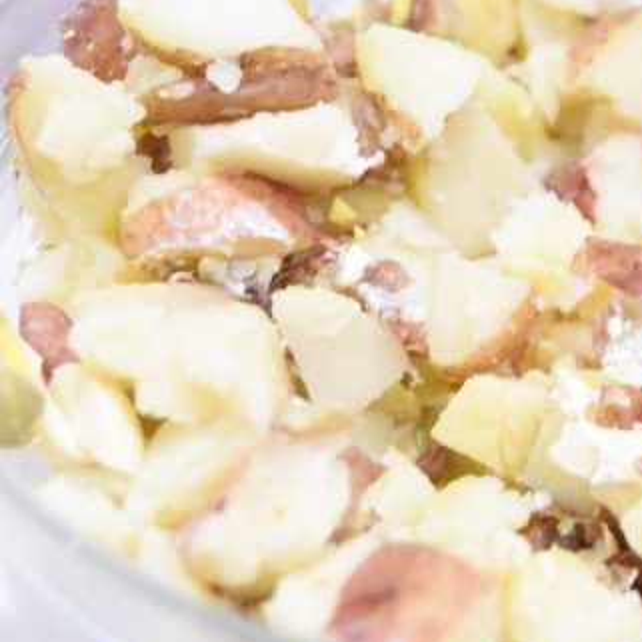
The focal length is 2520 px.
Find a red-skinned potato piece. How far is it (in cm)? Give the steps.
Pixel: (219, 221)
Edge pixels: (121, 231), (307, 213)
Size in pixels = √((307 - 121)² + (231 - 213)²) = 187 px
Real size ≈ 3.3 cm
Depth = focal length · real size / size in pixels = 2520 · 3.3 / 187 = 44.5 cm
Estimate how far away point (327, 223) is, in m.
0.463
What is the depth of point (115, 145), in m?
0.443
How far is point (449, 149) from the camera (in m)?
0.472
